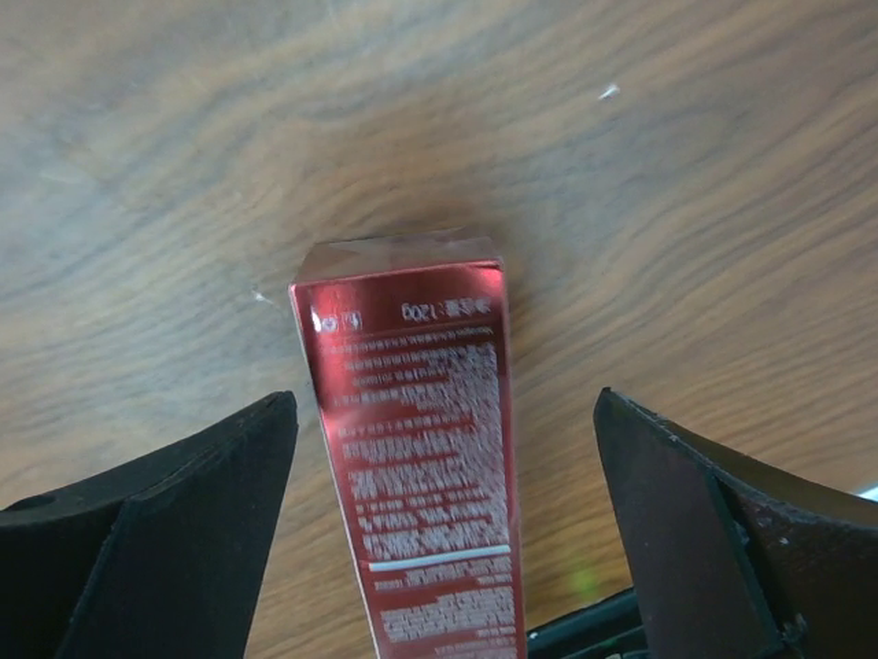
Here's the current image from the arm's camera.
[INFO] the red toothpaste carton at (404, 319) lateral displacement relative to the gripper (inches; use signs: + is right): -0.4
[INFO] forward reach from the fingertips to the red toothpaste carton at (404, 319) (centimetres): 1.4
